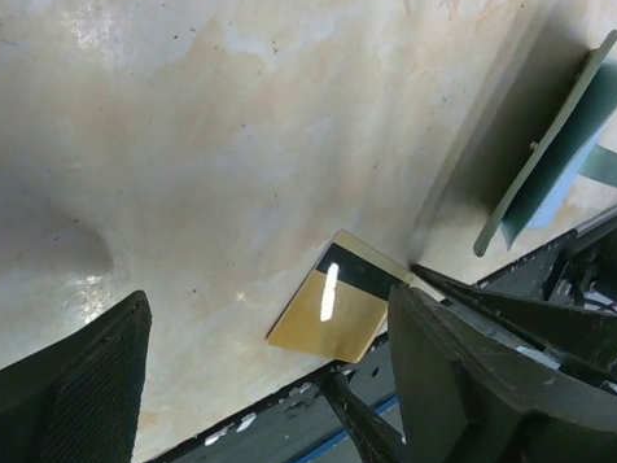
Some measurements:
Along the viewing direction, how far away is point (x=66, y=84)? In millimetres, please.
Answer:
115 millimetres
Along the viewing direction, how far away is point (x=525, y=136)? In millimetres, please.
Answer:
294 millimetres
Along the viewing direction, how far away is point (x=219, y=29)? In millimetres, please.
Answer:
135 millimetres
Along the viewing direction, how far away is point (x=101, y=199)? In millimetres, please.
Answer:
136 millimetres
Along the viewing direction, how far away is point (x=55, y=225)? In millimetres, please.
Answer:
130 millimetres
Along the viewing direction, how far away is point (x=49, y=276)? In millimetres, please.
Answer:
137 millimetres
